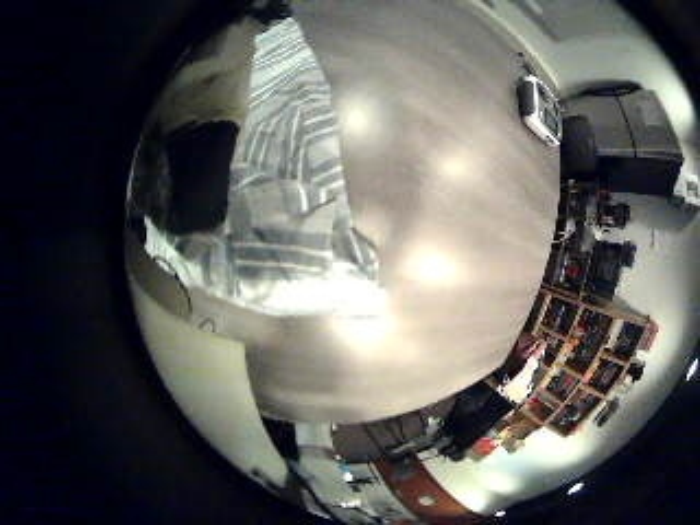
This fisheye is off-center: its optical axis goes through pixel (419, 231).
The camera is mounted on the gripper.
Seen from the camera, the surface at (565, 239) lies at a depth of 53.2 in.
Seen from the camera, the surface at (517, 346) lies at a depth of 40.5 in.
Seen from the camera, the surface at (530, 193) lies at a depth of 13.1 in.
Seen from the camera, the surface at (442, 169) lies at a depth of 8.7 in.
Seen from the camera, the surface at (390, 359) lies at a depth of 8.6 in.
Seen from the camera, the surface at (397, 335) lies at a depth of 8.7 in.
